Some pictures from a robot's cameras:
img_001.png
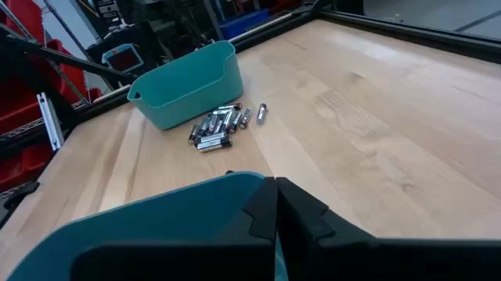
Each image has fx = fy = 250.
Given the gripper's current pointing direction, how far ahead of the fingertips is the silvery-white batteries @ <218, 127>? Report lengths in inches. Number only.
11.0

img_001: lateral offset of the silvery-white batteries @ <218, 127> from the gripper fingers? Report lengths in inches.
left by 2.5

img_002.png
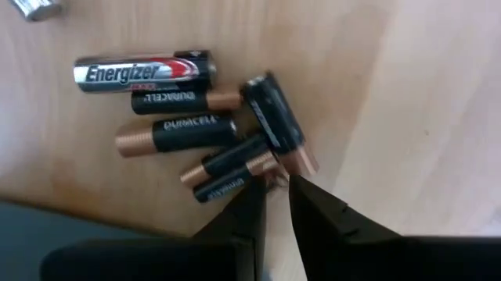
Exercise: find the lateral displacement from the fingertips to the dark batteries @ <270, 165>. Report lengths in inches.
left by 0.1

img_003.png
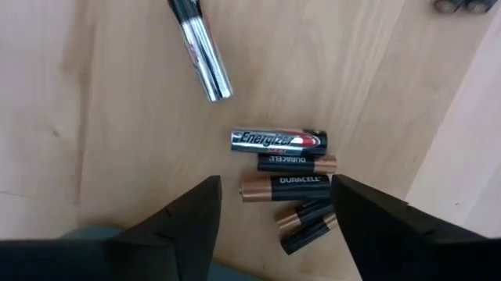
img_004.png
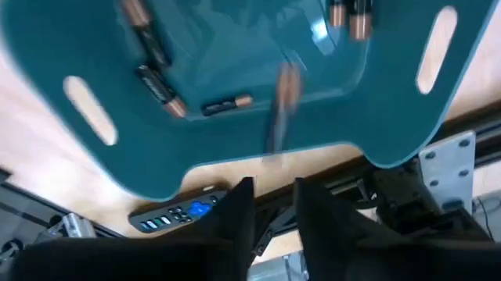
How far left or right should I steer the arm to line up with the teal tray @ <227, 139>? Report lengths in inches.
left by 1.3

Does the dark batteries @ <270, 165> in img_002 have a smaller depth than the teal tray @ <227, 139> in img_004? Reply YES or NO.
YES.

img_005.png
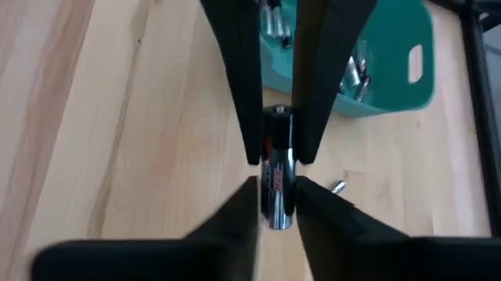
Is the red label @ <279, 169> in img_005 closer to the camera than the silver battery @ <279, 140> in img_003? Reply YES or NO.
YES.

